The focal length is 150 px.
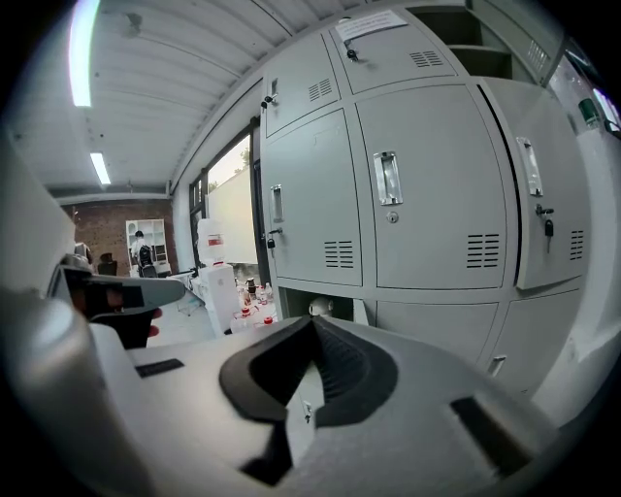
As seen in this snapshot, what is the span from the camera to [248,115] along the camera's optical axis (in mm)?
1352

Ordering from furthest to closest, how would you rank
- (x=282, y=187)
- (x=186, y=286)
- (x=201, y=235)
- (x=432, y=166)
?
(x=186, y=286), (x=201, y=235), (x=282, y=187), (x=432, y=166)

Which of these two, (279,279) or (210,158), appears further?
(210,158)

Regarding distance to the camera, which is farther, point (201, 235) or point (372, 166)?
point (201, 235)

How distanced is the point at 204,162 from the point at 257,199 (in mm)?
1867

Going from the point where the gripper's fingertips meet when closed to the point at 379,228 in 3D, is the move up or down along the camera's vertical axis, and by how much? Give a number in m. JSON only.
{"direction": "up", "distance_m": 0.085}

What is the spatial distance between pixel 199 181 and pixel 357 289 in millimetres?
3681

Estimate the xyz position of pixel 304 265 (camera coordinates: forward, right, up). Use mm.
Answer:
(379, -20, -53)

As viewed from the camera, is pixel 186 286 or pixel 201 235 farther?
pixel 186 286

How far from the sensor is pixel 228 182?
6.132 feet

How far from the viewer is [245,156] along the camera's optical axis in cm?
160.7

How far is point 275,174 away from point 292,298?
15.61 inches

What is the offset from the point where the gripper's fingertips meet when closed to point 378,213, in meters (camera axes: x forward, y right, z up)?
(0.160, 0.137, 0.116)

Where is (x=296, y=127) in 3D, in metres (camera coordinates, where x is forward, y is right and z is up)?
(0.339, -0.043, 0.324)

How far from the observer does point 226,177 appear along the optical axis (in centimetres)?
190.0

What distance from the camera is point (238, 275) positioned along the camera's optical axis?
6.544 ft

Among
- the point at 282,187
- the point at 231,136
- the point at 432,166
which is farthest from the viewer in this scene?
the point at 231,136

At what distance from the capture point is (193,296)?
8.067ft

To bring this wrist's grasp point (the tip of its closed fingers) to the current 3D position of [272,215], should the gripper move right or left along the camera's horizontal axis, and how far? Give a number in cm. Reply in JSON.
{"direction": "left", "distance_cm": 11.0}

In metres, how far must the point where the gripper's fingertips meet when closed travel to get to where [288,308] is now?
0.399

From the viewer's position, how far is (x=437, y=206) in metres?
0.208

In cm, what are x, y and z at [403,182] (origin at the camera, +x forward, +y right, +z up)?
(23.4, 16.9, 11.7)

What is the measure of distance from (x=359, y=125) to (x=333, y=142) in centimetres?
6.9

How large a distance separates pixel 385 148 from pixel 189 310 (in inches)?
122.80

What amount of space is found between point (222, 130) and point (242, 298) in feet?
7.162

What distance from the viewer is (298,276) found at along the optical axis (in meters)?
0.395

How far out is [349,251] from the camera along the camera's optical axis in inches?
12.19
